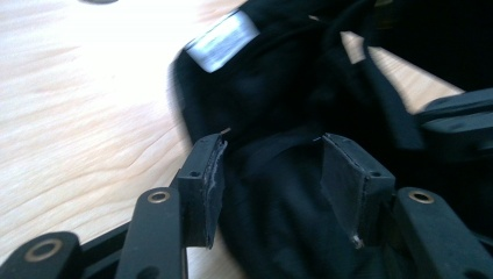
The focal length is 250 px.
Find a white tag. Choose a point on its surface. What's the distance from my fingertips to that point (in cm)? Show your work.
Where the fingertips would meet: at (268, 156), depth ≈ 11.4 cm
White tag: at (213, 49), depth ≈ 13.6 cm
Ahead = object depth − fingertip depth = 13.6 − 11.4 = 2.2 cm
Right of the fingertips ≈ -2.8 cm
Down from the fingertips ≈ -5.6 cm
Total distance = √(ahead² + right² + down²) = √(2.2² + (-2.8)² + (-5.6)²) = 6.6 cm
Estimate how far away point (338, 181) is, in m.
0.088
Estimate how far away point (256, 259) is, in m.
0.126
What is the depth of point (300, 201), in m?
0.151
